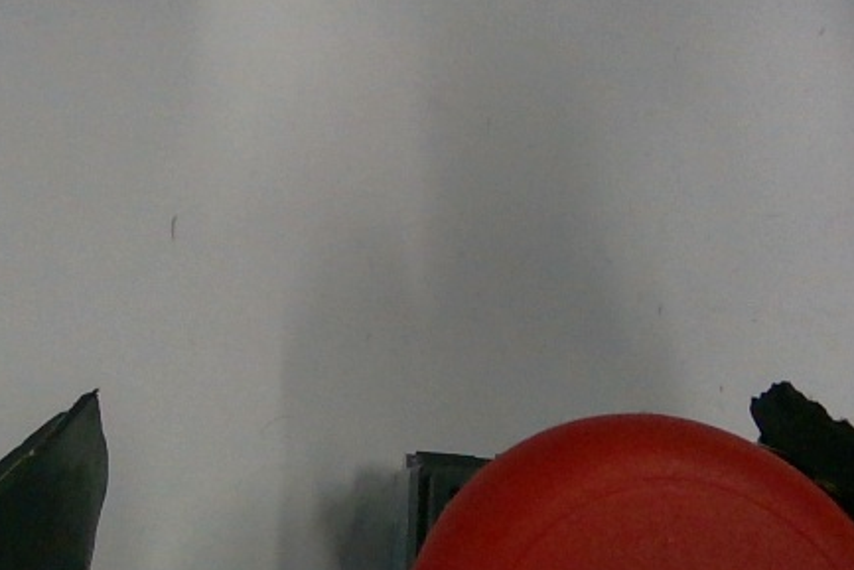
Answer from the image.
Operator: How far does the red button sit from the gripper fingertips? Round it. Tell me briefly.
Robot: roughly 0.04 m
